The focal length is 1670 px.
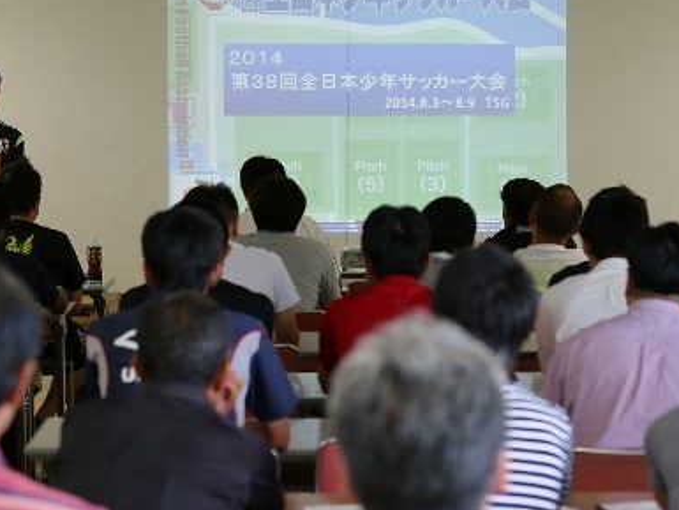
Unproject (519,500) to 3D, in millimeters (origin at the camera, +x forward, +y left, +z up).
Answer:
(3178, -343, -468)

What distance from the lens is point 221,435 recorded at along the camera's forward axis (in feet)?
10.0

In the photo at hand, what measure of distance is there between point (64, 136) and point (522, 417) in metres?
10.6

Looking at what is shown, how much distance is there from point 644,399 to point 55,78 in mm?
9664

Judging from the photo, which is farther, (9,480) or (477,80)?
(477,80)

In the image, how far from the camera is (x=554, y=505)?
323 centimetres

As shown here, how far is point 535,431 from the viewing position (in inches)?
127

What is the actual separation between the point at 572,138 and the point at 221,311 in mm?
10292

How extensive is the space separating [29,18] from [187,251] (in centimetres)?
933

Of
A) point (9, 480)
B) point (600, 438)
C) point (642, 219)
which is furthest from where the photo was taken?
point (642, 219)

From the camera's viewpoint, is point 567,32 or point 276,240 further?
point 567,32

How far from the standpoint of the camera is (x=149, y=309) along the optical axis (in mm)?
3268

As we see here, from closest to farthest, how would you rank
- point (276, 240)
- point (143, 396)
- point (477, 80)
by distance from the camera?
point (143, 396) < point (276, 240) < point (477, 80)

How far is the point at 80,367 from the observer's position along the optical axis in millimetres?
8605

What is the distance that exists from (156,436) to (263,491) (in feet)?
0.88

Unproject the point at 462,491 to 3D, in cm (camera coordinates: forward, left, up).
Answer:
(153, -11, -22)

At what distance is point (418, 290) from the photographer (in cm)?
551

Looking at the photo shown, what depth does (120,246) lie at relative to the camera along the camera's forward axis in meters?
13.5

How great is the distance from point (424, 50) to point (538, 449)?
10.0 m

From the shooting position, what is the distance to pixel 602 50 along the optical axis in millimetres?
13272

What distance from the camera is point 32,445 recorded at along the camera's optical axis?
421 centimetres

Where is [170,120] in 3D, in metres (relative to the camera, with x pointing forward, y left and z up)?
(13.33, 1.35, 1.07)

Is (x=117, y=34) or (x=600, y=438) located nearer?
(x=600, y=438)
